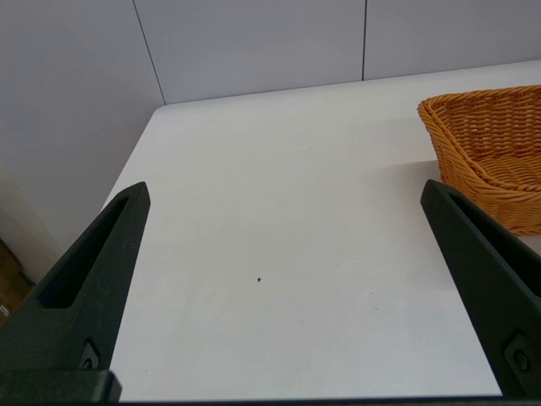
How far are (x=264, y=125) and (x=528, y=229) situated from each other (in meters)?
0.402

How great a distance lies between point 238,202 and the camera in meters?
0.468

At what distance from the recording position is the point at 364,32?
65.4 centimetres

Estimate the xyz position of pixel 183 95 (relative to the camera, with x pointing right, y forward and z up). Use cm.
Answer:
(-17.5, 72.8, 21.5)

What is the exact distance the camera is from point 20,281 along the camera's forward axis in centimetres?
113.1

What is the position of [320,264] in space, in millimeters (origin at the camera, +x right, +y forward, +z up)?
(51, 375, -64)

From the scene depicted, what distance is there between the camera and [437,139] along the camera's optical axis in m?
0.370

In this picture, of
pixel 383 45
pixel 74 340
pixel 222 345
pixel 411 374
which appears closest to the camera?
pixel 74 340

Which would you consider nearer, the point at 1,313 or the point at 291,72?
the point at 291,72

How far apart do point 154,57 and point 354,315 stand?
0.592m

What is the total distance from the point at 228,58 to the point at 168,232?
39.4 cm

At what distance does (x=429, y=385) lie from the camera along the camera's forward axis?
273 millimetres

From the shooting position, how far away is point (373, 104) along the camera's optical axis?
630mm

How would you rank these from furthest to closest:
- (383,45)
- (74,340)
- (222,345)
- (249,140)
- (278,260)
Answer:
(383,45) → (249,140) → (278,260) → (222,345) → (74,340)

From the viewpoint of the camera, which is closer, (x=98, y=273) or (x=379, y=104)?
(x=98, y=273)

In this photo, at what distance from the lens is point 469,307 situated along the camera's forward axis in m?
0.098

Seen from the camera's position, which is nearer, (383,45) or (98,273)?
(98,273)

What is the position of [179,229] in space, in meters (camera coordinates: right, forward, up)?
(-0.111, 0.440, -0.033)

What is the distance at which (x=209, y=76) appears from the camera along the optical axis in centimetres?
70.4

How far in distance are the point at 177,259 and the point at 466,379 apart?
29.3 centimetres

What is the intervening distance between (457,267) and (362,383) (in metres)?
0.215

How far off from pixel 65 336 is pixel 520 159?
52.5 cm

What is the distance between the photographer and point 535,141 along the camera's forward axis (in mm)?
451
